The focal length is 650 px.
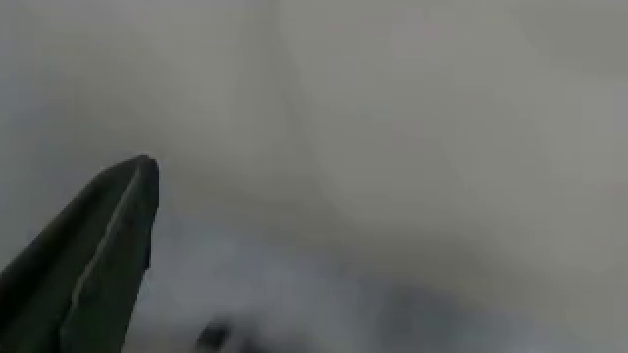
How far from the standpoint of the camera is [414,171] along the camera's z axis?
539 mm

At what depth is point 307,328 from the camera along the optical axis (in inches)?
33.96

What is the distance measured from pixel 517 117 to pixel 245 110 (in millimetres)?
257

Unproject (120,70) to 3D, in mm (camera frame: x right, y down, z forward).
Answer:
(-187, -103, 646)

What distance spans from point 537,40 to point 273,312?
60.6 cm

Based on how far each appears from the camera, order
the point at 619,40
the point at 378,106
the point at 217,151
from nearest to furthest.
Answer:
the point at 619,40, the point at 378,106, the point at 217,151

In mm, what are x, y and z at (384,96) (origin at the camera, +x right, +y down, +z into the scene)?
(53, -60, 483)

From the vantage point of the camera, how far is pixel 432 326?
81.7 cm

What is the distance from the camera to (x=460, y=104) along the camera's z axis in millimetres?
449

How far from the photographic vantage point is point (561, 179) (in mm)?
456

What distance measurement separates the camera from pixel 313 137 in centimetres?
57.5

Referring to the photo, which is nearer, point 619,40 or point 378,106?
point 619,40

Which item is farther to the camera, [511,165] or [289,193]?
[289,193]

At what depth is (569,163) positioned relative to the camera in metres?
0.440

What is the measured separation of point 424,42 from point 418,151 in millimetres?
116

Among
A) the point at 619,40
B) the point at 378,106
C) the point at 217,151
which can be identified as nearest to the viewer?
the point at 619,40

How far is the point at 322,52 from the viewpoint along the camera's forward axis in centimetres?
48.1

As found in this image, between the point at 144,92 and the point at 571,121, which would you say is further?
the point at 144,92

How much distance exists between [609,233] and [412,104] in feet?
0.587

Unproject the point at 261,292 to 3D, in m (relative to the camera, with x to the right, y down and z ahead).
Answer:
(-0.072, 0.162, 0.908)

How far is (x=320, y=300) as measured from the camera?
2.878 feet

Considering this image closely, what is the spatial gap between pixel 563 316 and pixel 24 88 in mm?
645

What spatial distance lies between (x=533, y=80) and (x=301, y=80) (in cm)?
19.1
